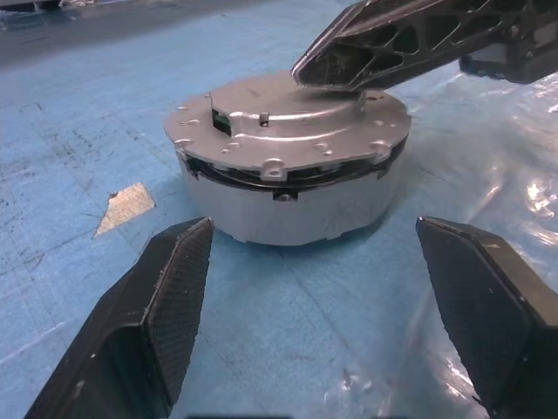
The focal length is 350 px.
Between the shallow round silver motor housing at (296,205) and the point at (41,293), how far is it (cm)?

Roughly 9.9 cm in a straight line.

